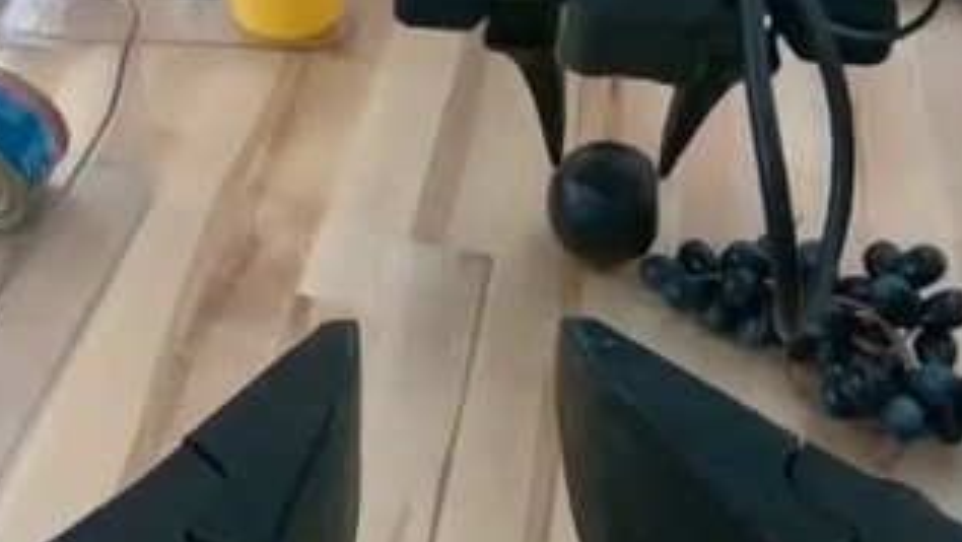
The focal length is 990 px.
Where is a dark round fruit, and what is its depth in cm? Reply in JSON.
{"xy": [601, 193], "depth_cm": 44.9}
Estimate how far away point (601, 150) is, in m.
0.460
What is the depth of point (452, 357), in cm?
44.2
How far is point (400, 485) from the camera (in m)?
0.400
